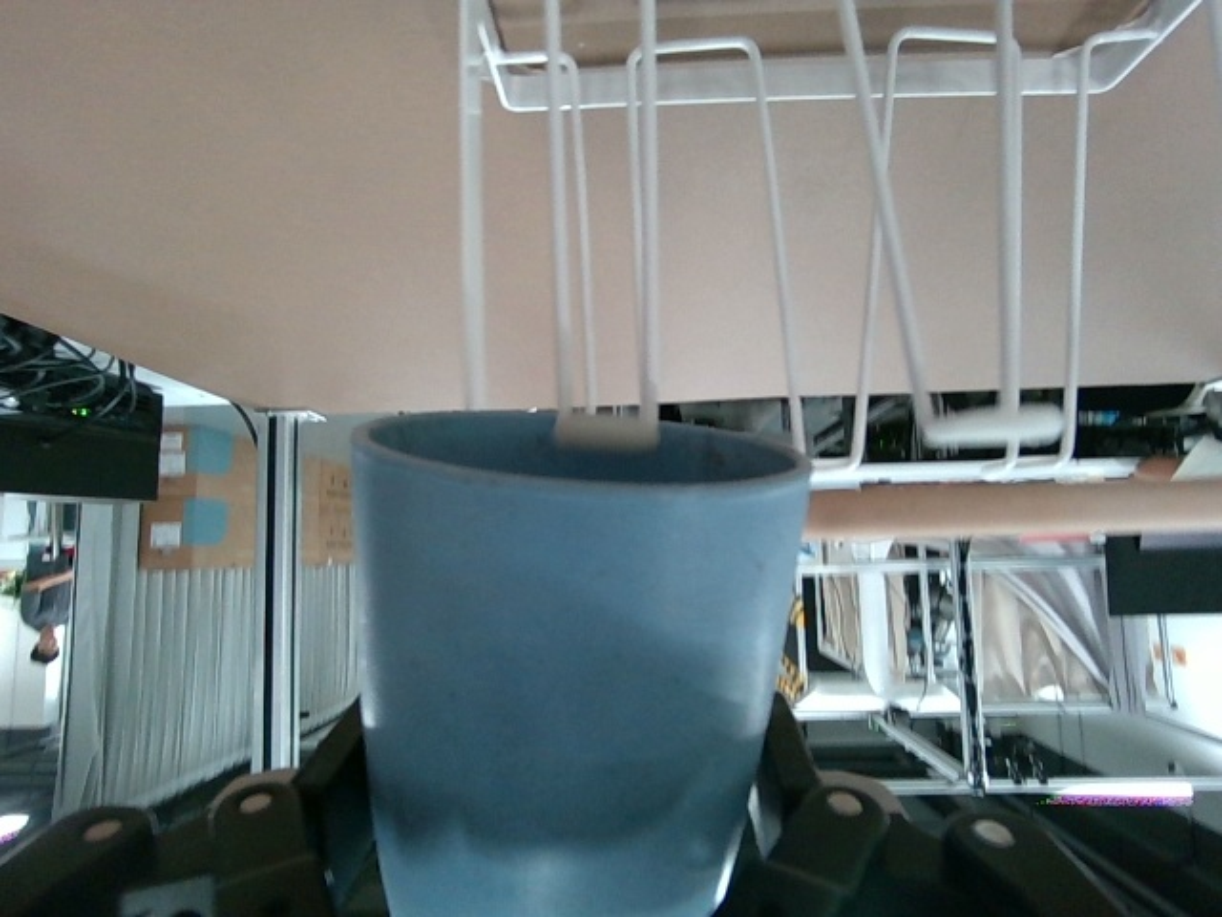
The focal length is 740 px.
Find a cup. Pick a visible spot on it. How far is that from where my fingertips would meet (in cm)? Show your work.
Where the fingertips would meet: at (570, 746), depth ≈ 16.4 cm
Cup: at (585, 650), depth ≈ 9.6 cm
Ahead = object depth - fingertip depth = 9.6 - 16.4 = -6.8 cm
Right of the fingertips ≈ 0.6 cm
Down from the fingertips ≈ -3.8 cm
Total distance = √(ahead² + right² + down²) = √((-6.8)² + 0.6² + (-3.8)²) = 7.8 cm
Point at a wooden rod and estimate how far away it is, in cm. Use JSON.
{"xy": [1012, 507], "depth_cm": 18.3}
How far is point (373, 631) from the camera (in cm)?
11.0
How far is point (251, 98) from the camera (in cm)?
28.4
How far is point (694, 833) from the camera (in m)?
0.111
